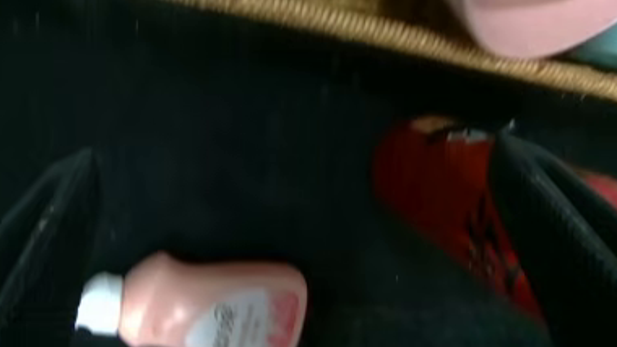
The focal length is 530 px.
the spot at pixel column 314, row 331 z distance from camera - 31.8 cm
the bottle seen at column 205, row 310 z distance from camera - 25.8 cm
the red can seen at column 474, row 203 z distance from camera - 21.1 cm
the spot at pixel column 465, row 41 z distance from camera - 22.2 cm
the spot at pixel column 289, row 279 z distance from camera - 27.9 cm
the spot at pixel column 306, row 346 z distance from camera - 31.9 cm
